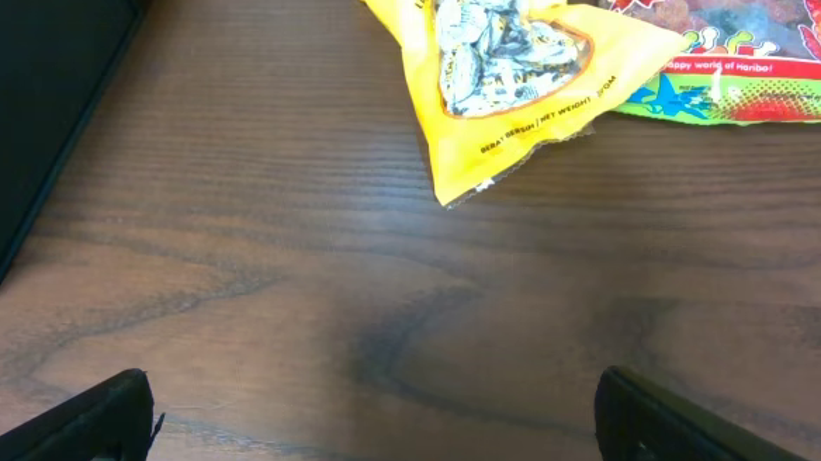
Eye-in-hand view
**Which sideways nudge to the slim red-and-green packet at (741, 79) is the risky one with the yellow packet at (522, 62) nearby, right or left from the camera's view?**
Left.

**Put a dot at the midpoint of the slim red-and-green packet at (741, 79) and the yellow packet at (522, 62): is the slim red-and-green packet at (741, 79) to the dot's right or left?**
Right.

